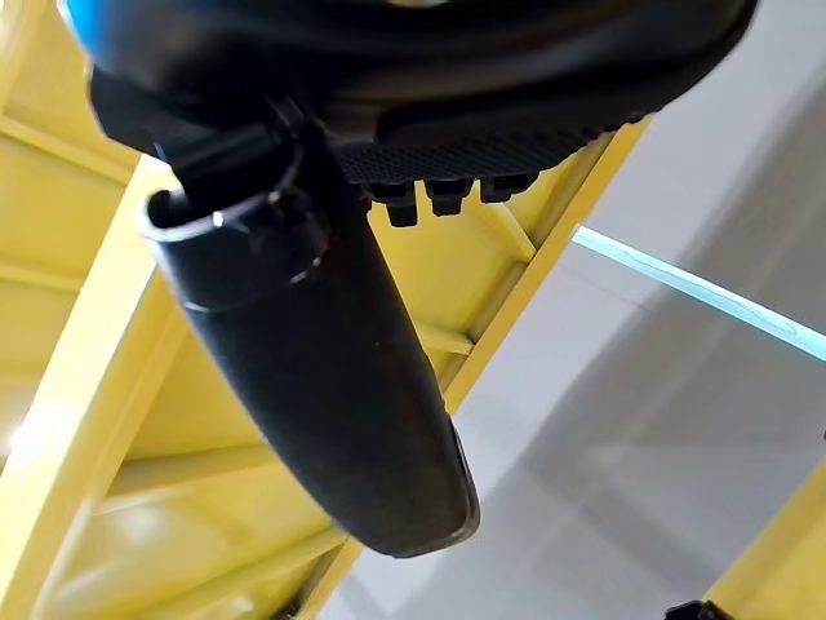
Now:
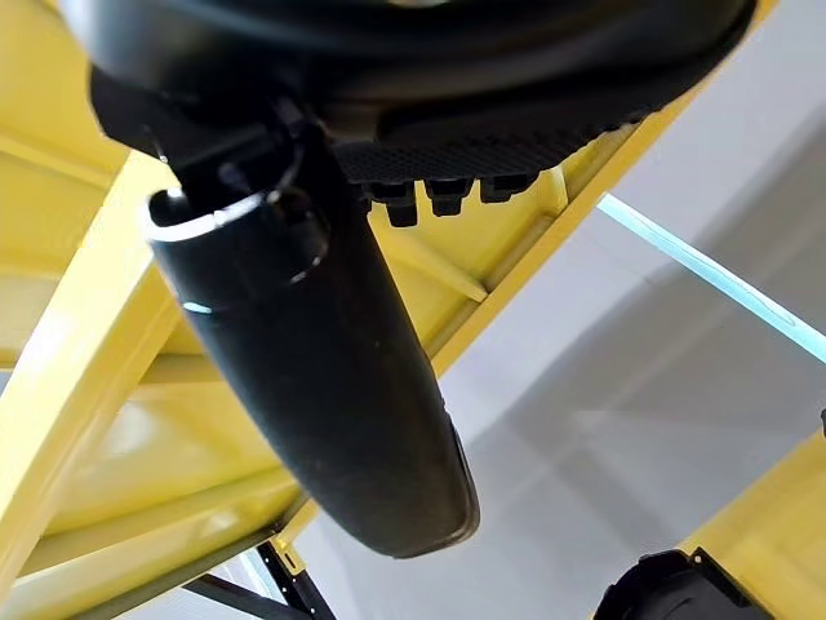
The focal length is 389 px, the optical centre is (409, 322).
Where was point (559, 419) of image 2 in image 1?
[575, 458]
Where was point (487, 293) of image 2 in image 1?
[472, 344]
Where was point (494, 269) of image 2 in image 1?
[476, 319]
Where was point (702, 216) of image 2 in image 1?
[681, 237]
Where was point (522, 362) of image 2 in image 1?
[527, 402]
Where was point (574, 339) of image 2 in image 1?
[577, 373]
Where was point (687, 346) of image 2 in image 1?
[692, 368]
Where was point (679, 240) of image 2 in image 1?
[663, 263]
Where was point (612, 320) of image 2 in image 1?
[611, 350]
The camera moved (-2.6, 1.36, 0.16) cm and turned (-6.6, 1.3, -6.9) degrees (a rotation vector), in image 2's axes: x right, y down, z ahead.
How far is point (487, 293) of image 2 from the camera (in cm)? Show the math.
In image 1: (472, 344)
Lens distortion: small
Corrected for the turn = (472, 344) rotated by (6.6, -1.3, 6.9) degrees = (463, 306)
Parallax in x = 463 - 487 = -24 px
Pixels from centre = 463 - 409 = 54 px
Depth = (focal length · move right - pixels from centre · move ahead) / parallax = (389 · (-2.6) - 54 · 0.16) / (-24) = (-1011.4 - 8.64) / (-24) = -1020.04 / (-24) = 42.5 cm
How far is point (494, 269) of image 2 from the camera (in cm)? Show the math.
In image 1: (476, 319)
Lens distortion: small
Corrected for the turn = (476, 319) rotated by (6.6, -1.3, 6.9) degrees = (470, 282)
Parallax in x = 470 - 494 = -24 px
Pixels from centre = 470 - 409 = 61 px
Depth = (focal length · move right - pixels from centre · move ahead) / parallax = (389 · (-2.6) - 61 · 0.16) / (-24) = (-1011.4 - 9.76) / (-24) = -1021.16 / (-24) = 42.5 cm
